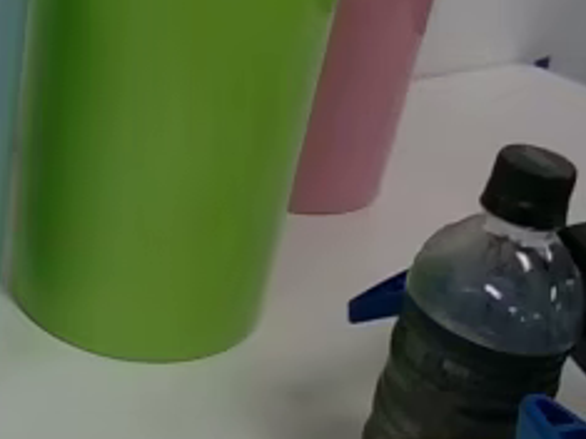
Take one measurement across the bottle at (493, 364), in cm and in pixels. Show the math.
True size ≈ 5.8 cm
Endpoints: (393, 331), (556, 386)
Apparent size = √((556 − 393)² + (386 − 331)²) = 172 px
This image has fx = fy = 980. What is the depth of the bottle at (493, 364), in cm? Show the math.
Distance = focal length × true size / apparent size = 980 × 5.8 / 172 = 33.0 cm
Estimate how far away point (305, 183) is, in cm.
63.8
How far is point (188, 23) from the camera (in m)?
0.422
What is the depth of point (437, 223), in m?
0.673
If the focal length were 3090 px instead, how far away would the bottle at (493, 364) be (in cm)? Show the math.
Distance = focal length × true size / apparent size = 3090 × 5.8 / 172 = 104.2 cm
